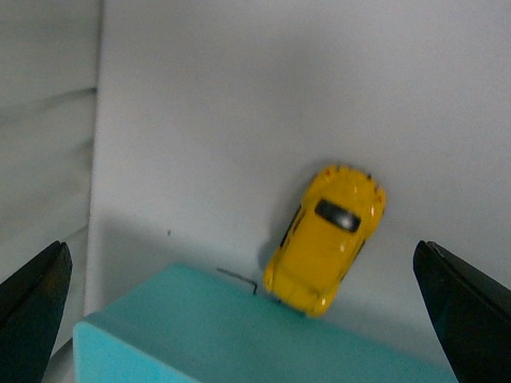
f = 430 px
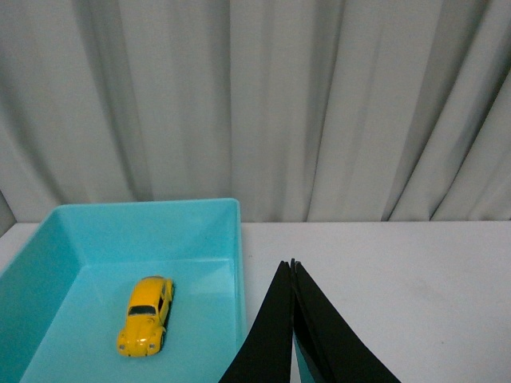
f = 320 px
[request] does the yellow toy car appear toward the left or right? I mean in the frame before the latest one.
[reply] right
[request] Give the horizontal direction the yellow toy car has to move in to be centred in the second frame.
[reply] right
